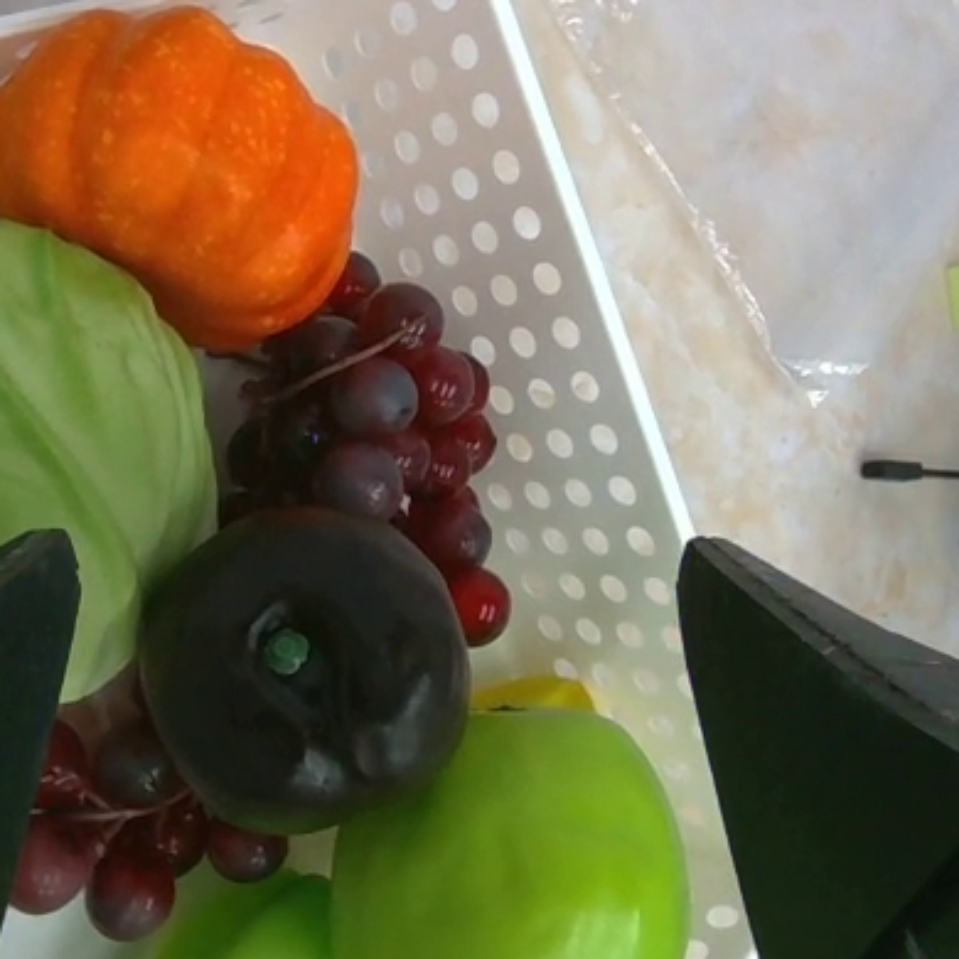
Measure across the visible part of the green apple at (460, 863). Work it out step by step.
Actual size ≈ 7.3 cm
Edge pixels: (335, 863), (684, 863)
Apparent size = 684 − 335 = 349 px
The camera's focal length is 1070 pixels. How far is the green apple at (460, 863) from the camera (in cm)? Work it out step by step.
Distance = focal length × actual size ÷ apparent size = 1070 × 7.3 ÷ 349 = 22.4 cm
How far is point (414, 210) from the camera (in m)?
0.296
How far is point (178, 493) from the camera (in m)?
0.204
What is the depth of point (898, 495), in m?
0.478
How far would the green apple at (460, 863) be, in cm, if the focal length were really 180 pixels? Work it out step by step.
Distance = focal length × actual size ÷ apparent size = 180 × 7.3 ÷ 349 = 3.8 cm
